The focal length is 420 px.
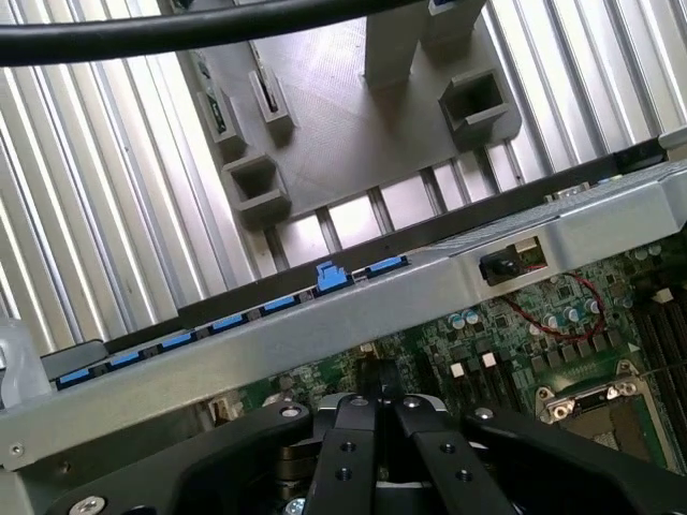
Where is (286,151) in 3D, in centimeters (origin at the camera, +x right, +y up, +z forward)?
(-4.0, 7.7, 29.5)

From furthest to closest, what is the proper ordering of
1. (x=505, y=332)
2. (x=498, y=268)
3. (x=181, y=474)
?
(x=505, y=332) > (x=498, y=268) > (x=181, y=474)

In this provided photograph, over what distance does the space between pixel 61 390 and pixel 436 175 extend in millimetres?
248

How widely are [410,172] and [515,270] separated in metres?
0.19

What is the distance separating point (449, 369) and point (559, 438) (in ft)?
0.63

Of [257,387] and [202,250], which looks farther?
[202,250]

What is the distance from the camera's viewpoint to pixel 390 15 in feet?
0.69

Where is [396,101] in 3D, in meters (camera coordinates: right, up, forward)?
(0.037, 0.112, 0.292)

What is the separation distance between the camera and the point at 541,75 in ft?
0.97

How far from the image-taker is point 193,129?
0.999 feet

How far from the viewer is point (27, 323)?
311 millimetres

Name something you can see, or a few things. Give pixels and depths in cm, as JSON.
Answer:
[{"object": "motherboard", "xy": [515, 343], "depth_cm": 27.6}]

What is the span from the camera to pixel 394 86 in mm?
292

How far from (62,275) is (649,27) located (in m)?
0.46

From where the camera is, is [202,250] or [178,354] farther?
[202,250]

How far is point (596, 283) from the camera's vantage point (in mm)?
274

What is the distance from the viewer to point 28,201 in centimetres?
30.9

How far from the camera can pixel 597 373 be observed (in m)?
0.27
